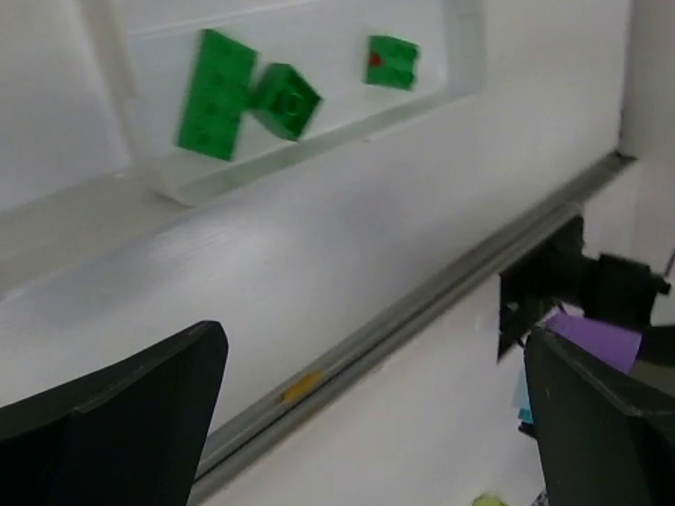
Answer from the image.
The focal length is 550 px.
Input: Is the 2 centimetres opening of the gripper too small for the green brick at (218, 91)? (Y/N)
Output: Y
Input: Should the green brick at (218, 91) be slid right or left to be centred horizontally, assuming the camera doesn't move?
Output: right
